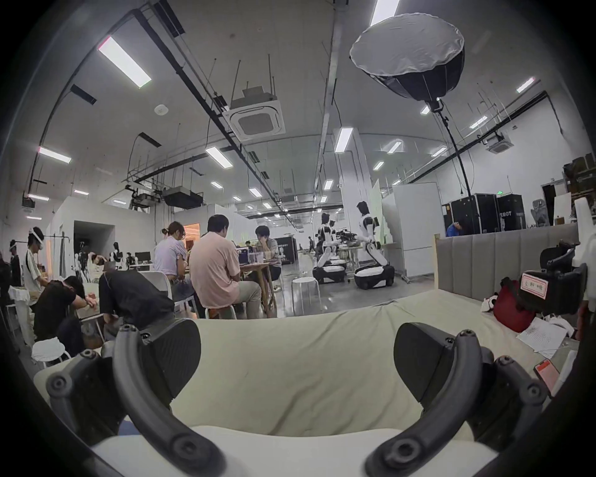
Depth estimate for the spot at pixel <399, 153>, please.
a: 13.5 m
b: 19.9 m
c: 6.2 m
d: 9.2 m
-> c
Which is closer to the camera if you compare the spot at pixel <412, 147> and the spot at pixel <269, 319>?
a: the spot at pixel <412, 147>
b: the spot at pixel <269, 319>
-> b
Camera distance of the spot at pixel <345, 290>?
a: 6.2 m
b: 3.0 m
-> b
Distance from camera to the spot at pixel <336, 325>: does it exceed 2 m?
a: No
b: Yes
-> a
